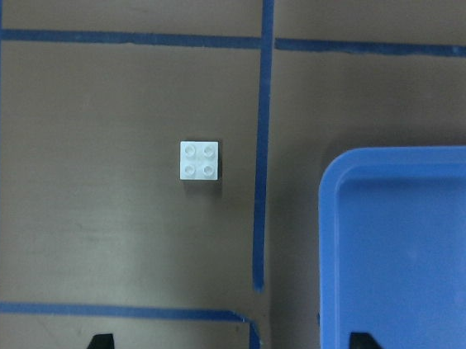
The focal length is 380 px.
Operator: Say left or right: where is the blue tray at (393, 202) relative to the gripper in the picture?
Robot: right
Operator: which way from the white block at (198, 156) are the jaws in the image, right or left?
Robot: right
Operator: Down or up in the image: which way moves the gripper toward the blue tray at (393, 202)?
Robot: up
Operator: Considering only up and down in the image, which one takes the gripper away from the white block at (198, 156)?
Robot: down
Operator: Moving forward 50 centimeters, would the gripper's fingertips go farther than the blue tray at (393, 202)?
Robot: yes
